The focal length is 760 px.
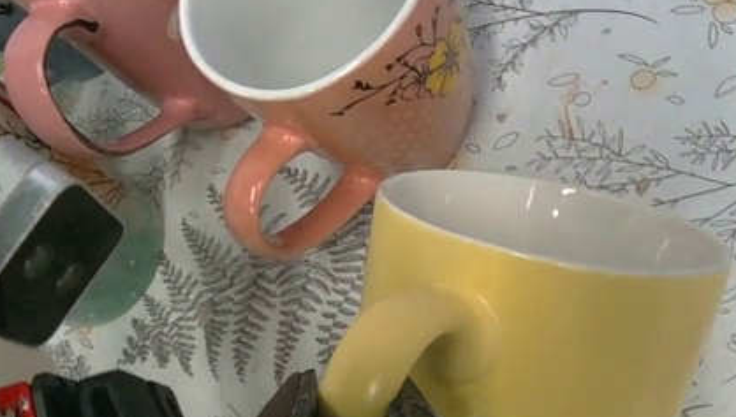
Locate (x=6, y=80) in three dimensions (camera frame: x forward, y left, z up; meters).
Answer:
(0.255, 0.120, 0.042)

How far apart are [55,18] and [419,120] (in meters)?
0.12

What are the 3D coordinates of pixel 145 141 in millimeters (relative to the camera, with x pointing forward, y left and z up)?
(294, 85, 25)

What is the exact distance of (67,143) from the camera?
0.869ft

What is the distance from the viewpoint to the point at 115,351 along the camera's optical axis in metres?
0.34

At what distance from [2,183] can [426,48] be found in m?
0.12

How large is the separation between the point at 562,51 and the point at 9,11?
0.761 feet

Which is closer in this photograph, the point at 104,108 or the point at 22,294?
the point at 22,294

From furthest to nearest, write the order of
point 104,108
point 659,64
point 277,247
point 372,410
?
point 104,108 > point 659,64 > point 277,247 > point 372,410

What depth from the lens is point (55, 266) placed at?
183 mm

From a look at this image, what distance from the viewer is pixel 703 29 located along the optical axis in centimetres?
28.8

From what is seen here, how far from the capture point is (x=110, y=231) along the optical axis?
197mm

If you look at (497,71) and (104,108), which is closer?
(497,71)

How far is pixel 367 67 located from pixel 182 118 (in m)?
0.13

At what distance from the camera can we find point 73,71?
38.7 centimetres

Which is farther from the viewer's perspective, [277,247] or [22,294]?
[277,247]

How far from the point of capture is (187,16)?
24.1 cm

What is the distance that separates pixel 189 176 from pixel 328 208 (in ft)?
0.33

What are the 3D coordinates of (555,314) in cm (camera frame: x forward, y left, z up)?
(14.1, -3.5, -2.0)

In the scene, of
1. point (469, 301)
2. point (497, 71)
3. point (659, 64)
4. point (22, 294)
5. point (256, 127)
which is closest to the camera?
point (469, 301)

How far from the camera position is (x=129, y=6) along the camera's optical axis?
0.27 meters

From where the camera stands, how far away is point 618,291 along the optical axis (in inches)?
5.54

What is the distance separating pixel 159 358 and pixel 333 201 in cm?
11.1
